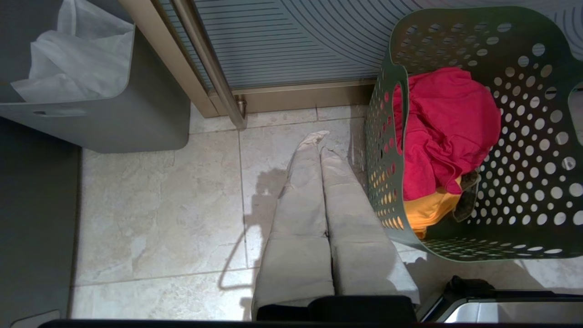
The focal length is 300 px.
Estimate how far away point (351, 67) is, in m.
0.637
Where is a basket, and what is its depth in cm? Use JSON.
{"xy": [503, 42], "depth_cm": 51.9}
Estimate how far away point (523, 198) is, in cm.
51.3
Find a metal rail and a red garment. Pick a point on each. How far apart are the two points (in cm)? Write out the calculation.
Metal rail: pixel (191, 26), depth ~ 35.1 cm
Red garment: pixel (454, 113), depth ~ 55.5 cm
Difference in the image plane ~ 43.0 cm
Depth difference = 55.5 - 35.1 = 20.4 cm
Total distance = sqrt(difference in the image plane**2 + depth difference**2) = sqrt(43.0**2 + 20.4**2) = 47.6 cm
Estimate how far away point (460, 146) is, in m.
0.540
